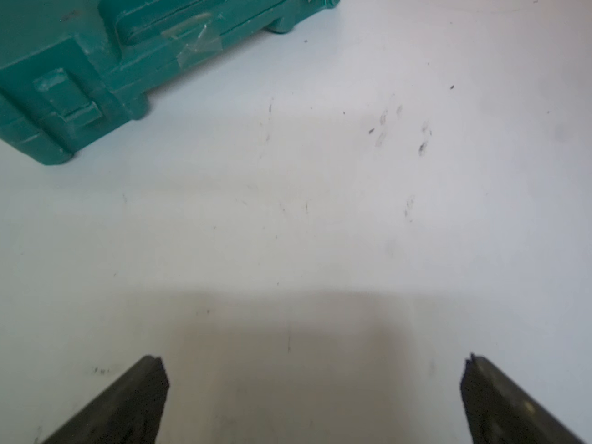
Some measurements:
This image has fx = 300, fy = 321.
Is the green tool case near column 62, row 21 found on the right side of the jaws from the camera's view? no
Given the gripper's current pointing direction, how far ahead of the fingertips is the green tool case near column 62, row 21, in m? 0.109 m
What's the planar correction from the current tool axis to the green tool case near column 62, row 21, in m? left by 0.125 m / up by 0.094 m
